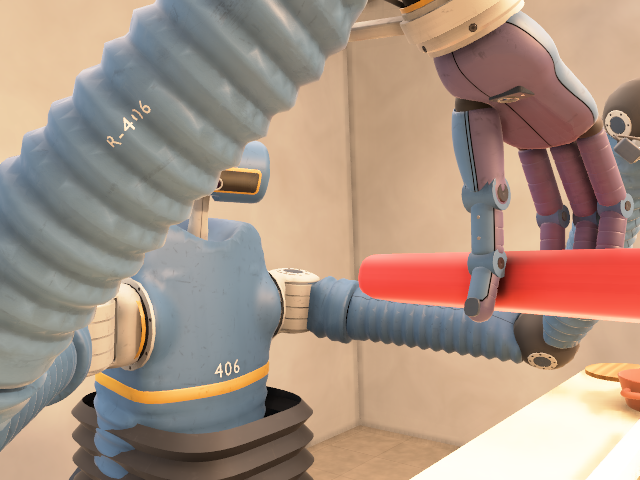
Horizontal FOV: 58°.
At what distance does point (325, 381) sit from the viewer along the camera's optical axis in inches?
138.48

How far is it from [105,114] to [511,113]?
220 mm

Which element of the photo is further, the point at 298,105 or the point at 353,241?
the point at 353,241

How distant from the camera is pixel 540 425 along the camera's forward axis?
0.86 metres

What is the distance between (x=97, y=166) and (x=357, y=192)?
3517 millimetres

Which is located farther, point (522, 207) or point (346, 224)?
point (346, 224)

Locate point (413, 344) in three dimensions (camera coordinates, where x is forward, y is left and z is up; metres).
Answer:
(1.134, -0.183, -0.204)

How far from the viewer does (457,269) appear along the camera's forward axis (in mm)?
365

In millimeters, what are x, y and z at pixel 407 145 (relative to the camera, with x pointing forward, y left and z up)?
(3503, -529, 571)

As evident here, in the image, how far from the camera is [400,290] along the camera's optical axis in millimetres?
412

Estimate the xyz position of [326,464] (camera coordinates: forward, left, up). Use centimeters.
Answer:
(311.1, -3.5, -120.5)

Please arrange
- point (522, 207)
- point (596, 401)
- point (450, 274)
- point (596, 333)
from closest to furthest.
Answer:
point (450, 274) → point (596, 401) → point (596, 333) → point (522, 207)

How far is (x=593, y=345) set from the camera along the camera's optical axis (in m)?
2.84

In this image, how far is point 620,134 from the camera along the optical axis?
2.290 ft

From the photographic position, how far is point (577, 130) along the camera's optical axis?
0.33 metres

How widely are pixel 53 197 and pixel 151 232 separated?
0.158 ft

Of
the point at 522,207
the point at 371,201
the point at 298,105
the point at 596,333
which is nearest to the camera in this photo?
the point at 596,333

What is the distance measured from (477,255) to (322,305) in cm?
85.9

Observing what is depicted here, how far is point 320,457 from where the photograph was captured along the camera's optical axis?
126.63 inches

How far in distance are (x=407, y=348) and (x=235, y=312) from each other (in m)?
2.62

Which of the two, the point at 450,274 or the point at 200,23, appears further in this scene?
the point at 450,274

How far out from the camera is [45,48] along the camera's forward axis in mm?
2278

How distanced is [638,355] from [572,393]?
200.4 centimetres
